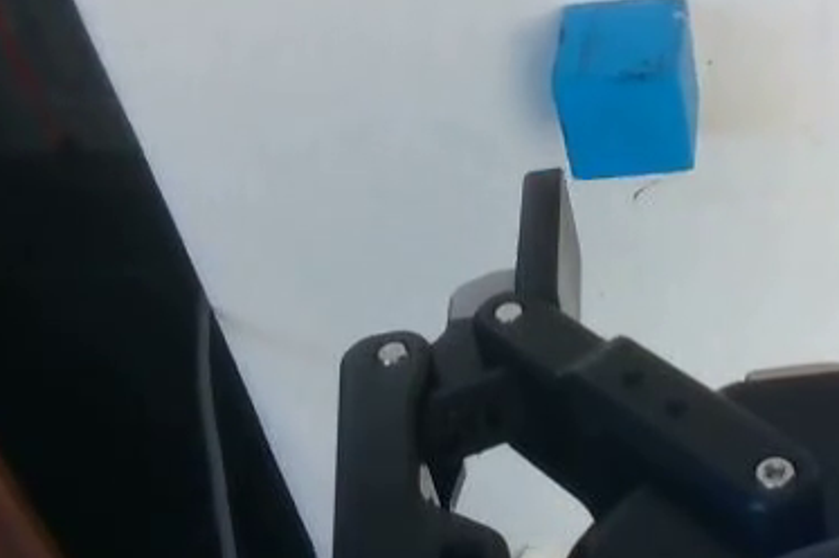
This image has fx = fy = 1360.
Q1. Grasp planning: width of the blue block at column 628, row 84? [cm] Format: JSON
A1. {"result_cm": 5.4}

